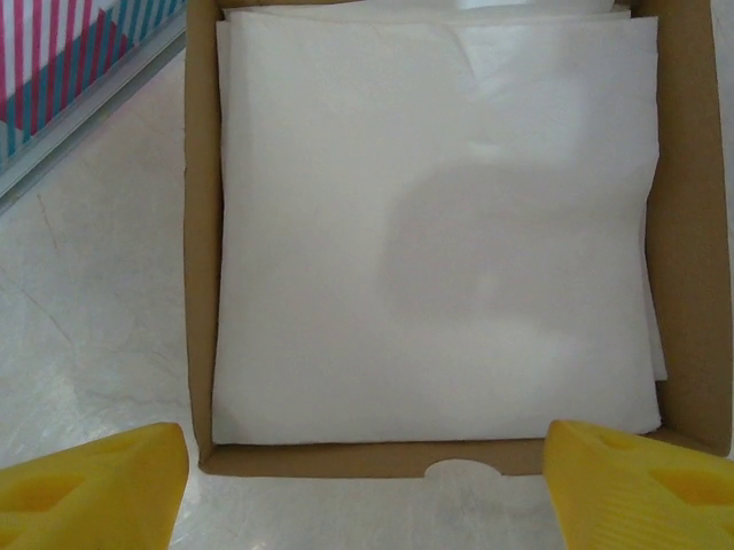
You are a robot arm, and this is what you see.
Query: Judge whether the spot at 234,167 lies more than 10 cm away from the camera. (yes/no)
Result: yes
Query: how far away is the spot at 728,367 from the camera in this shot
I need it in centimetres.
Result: 17.6 cm
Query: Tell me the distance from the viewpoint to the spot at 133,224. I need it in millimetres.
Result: 236 mm
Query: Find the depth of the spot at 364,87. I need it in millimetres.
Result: 210 mm
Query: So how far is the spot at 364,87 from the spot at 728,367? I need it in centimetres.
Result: 19.3 cm
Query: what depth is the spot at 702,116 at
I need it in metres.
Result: 0.185 m
